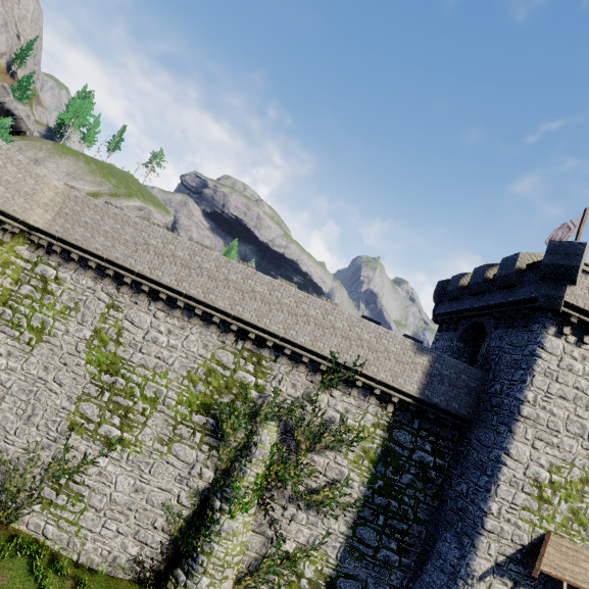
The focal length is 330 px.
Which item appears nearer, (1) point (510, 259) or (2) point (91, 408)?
(2) point (91, 408)

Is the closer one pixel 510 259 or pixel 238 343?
pixel 238 343

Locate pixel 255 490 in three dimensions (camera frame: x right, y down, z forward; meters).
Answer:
(-1.87, 9.28, 15.20)

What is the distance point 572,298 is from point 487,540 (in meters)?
11.0

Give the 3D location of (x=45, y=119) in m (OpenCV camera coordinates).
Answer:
(-57.83, -40.35, 74.86)

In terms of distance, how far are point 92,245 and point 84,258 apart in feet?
3.25

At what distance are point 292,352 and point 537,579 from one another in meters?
13.8

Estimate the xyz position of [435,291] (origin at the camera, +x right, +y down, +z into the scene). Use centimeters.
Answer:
(1076, -21, 2544)

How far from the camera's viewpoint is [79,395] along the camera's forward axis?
52.0 ft

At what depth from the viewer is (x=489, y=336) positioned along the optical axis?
18.3 meters

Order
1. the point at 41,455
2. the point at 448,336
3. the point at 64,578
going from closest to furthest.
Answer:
the point at 64,578 < the point at 41,455 < the point at 448,336

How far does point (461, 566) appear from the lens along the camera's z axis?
44.3 feet

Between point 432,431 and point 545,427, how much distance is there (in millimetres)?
4761

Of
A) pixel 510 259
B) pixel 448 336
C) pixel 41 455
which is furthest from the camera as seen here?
pixel 448 336

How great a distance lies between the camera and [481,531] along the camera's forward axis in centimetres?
1364

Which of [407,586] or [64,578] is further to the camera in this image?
[407,586]

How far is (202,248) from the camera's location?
16.9 meters

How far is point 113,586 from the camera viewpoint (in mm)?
14144

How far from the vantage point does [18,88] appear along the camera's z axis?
5789 centimetres

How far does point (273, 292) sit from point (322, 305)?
263 centimetres

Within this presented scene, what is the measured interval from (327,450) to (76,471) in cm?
1219

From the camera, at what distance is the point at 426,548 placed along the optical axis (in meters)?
15.8

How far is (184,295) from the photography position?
16517mm
